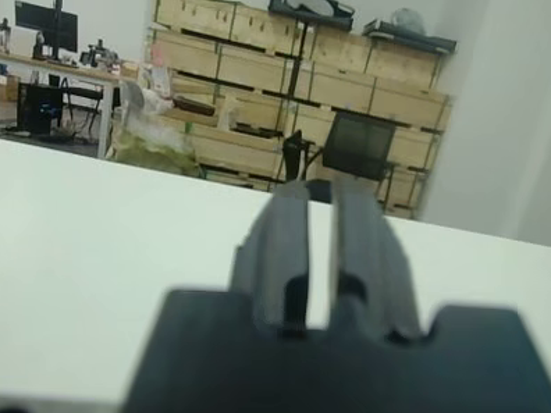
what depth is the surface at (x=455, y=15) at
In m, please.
2.961 metres
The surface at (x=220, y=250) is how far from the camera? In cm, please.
43.1 centimetres
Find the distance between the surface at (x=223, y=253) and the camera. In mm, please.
423 millimetres
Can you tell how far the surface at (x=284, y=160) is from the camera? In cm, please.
260.3 centimetres
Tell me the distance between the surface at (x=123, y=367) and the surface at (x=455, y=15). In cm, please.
341.8 centimetres
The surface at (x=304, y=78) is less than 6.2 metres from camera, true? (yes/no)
Yes
